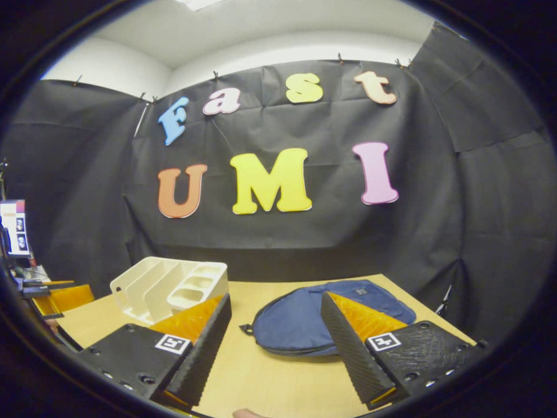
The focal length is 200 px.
Input: How far from the camera would you say pixel (335, 208) is?
Output: Pixel (335, 208) sits about 77.5 cm away.
Input: What's the spatial distance between pixel (346, 239) and pixel (131, 202)?
Output: Just about 116.1 cm.
Input: What's the camera depth reading for pixel (307, 79)?
Output: The camera is 85.0 cm from pixel (307, 79).
Input: How far off is pixel (119, 149) from whoever took this picture?
Output: Maybe 82.0 cm.
